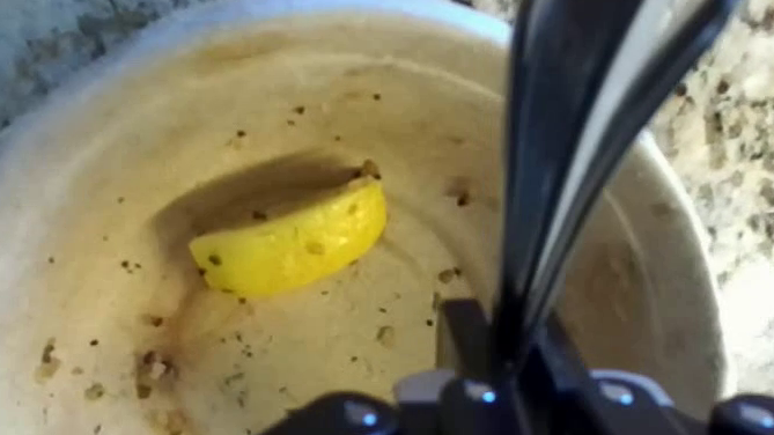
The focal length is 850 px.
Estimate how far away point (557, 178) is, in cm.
13.0
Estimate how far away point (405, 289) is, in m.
0.262
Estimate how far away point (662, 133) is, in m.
0.272
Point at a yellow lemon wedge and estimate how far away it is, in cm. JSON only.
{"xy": [297, 238], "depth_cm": 23.3}
